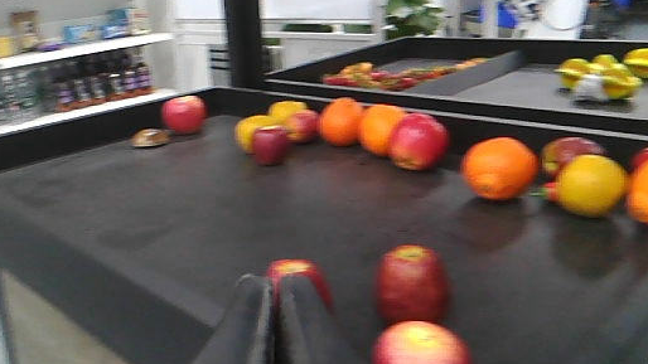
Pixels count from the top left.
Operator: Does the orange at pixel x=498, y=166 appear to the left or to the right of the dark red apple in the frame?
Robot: right
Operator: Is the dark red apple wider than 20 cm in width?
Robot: no
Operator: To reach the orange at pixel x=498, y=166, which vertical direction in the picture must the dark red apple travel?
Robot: down
